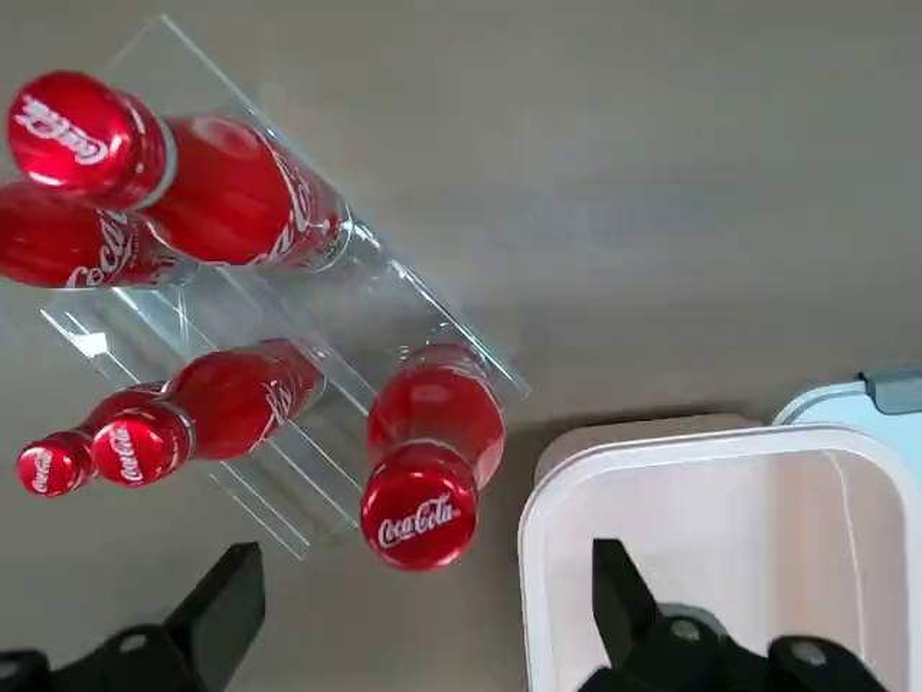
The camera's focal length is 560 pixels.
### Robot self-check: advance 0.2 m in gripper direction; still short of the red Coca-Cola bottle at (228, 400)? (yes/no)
No

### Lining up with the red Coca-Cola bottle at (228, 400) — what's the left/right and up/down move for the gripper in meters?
left 0.096, up 0.021

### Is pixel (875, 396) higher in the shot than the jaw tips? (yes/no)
Yes

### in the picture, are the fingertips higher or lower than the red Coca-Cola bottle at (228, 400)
Lower

